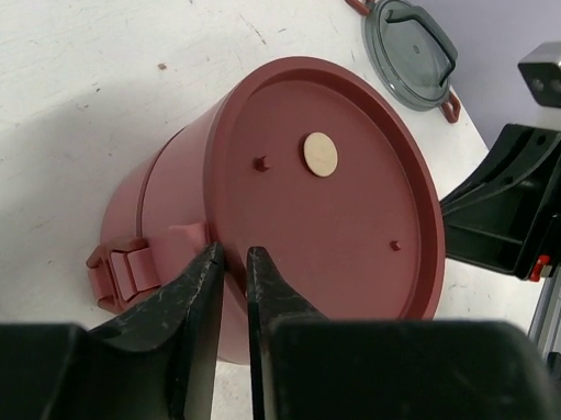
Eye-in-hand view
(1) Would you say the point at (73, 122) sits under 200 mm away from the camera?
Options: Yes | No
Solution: No
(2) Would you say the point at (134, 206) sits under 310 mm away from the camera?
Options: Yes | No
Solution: Yes
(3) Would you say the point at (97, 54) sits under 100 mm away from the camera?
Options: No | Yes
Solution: No
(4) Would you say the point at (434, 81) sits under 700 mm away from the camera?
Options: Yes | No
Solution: Yes
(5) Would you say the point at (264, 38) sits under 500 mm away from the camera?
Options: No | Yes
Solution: Yes
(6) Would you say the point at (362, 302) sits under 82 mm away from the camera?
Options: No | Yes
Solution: No
